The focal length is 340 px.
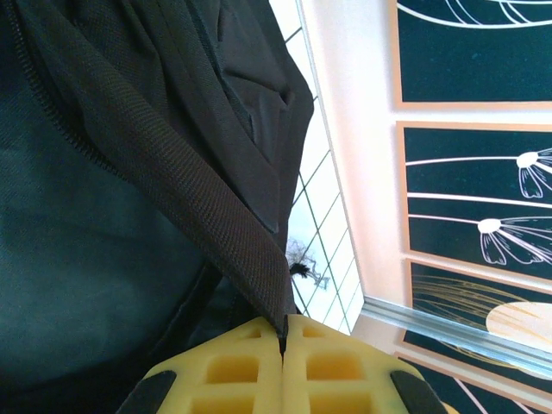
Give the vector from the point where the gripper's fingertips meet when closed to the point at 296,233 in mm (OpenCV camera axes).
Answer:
(32, 3, 436)

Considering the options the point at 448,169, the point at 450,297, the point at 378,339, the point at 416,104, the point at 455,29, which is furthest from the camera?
the point at 378,339

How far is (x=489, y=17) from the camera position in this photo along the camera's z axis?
0.38 metres

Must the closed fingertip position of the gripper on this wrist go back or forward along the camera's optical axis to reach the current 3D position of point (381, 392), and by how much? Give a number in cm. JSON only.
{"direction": "back", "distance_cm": 3.5}

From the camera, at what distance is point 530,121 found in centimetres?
43.5

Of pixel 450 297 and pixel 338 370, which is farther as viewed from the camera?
pixel 450 297

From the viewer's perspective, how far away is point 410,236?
2.288 feet

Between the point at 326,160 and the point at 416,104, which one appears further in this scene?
the point at 326,160

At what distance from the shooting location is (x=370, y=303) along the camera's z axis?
958 millimetres

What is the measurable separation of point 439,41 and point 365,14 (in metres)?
0.10

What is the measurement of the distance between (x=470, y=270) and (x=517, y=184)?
0.804 ft

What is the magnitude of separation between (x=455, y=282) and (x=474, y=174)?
1.008ft

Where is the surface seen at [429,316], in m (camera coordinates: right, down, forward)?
(0.401, 0.280, 0.878)

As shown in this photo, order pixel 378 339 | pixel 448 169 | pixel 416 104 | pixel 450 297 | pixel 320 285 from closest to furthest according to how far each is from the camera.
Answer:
pixel 416 104 → pixel 448 169 → pixel 320 285 → pixel 450 297 → pixel 378 339

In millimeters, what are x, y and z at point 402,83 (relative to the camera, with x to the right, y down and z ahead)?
(181, -178, 479)

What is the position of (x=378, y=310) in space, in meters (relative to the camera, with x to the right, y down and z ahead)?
(0.288, 0.283, 0.943)

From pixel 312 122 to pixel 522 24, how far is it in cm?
26.8

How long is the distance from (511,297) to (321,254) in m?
0.41

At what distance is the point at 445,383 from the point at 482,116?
64.6 centimetres

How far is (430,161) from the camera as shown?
1.799 feet

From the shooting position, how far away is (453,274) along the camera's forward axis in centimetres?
72.3

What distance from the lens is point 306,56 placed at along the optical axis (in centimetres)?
47.3

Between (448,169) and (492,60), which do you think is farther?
(448,169)

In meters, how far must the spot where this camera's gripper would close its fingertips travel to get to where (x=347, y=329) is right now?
0.79

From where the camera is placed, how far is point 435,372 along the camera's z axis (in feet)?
2.69

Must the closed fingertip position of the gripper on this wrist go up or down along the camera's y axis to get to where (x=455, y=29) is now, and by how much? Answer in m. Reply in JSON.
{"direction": "up", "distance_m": 0.248}

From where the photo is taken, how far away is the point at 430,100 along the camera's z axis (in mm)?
478
